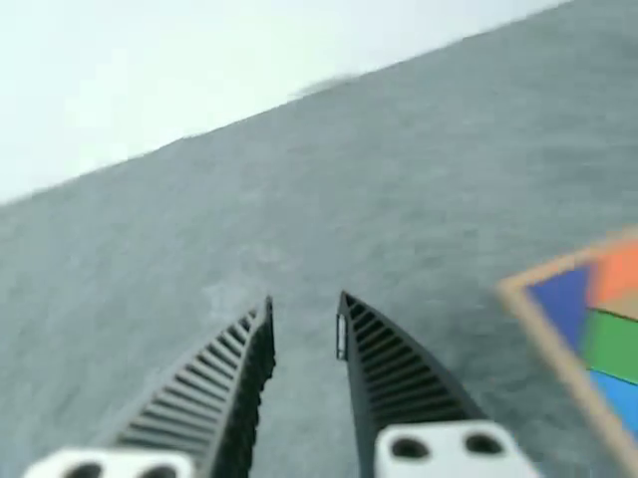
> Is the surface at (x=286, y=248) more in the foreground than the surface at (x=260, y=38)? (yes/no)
yes
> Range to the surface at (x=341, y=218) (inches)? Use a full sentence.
Along the camera's viewing axis, the surface at (x=341, y=218) is 14 inches out.
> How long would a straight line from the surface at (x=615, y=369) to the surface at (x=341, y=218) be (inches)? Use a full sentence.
The actual distance between the surface at (x=615, y=369) and the surface at (x=341, y=218) is close to 8 inches.
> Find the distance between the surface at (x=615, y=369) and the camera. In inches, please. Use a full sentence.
The surface at (x=615, y=369) lies at roughly 10 inches from the camera.
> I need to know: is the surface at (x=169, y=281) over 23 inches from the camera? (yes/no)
no
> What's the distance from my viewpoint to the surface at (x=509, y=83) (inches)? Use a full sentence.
Along the camera's viewing axis, the surface at (x=509, y=83) is 15 inches out.
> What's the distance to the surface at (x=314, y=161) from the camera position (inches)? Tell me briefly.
The surface at (x=314, y=161) is at a depth of 15 inches.
